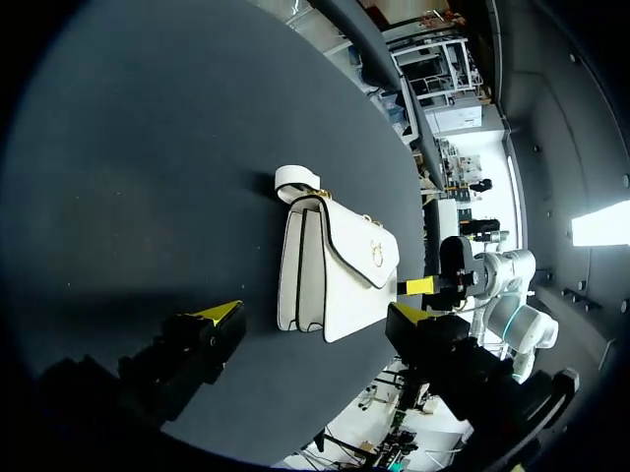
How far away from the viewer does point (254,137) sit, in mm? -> 186
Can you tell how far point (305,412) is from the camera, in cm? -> 21.6
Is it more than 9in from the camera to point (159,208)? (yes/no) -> No
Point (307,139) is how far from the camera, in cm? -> 24.9
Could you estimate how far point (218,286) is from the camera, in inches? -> 6.0
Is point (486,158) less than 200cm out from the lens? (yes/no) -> No
